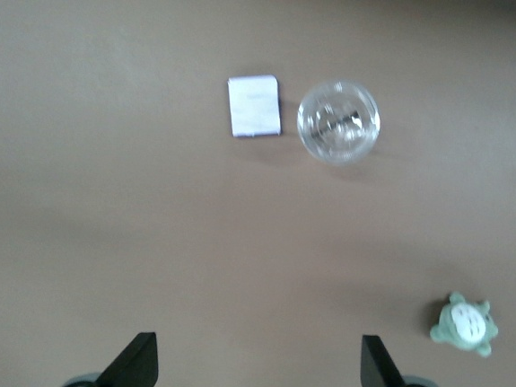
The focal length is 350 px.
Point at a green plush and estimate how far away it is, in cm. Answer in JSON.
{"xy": [466, 327], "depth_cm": 55.8}
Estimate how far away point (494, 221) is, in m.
0.589
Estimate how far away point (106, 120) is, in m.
0.544
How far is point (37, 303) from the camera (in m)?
0.606
